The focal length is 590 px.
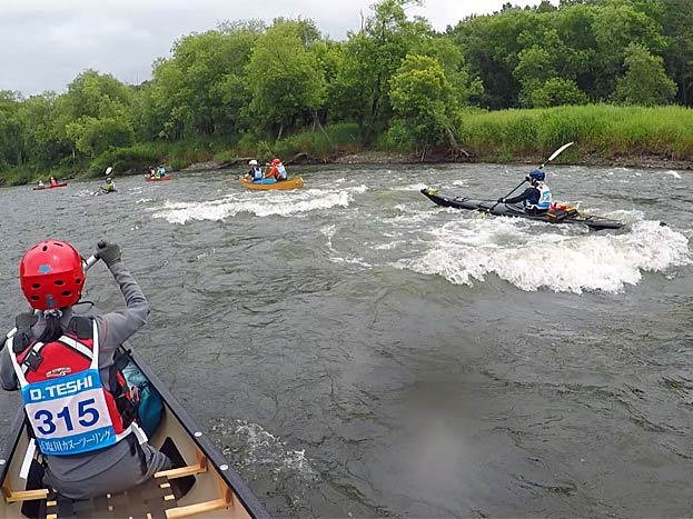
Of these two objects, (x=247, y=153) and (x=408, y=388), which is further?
(x=247, y=153)

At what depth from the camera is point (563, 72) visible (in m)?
37.0

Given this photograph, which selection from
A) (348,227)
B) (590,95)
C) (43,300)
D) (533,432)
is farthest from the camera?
(590,95)

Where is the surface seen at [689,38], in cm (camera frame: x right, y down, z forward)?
(1911, -1235, 3271)

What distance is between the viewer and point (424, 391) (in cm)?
633

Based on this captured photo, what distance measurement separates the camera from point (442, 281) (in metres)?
9.47

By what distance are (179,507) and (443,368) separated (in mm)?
3695

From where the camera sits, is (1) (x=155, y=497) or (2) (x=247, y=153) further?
(2) (x=247, y=153)

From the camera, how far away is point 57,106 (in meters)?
51.6

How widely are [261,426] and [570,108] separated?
24185 mm

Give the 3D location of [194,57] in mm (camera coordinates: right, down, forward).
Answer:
(-11370, -15101, 43623)

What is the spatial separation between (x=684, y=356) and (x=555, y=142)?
19.2m

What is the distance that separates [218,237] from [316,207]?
369 cm

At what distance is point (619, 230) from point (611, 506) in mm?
8514

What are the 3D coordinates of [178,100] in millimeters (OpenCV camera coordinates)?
(-12371, -11712, 43058)

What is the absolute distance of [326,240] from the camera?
41.5 ft

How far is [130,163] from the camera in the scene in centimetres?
4171

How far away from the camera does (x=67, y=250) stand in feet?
10.7

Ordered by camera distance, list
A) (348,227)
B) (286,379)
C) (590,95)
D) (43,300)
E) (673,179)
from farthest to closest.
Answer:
(590,95) → (673,179) → (348,227) → (286,379) → (43,300)

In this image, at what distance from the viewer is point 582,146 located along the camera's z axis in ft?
77.5

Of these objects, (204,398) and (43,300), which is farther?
(204,398)

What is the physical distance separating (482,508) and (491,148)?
23862 millimetres

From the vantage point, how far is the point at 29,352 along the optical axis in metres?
3.22
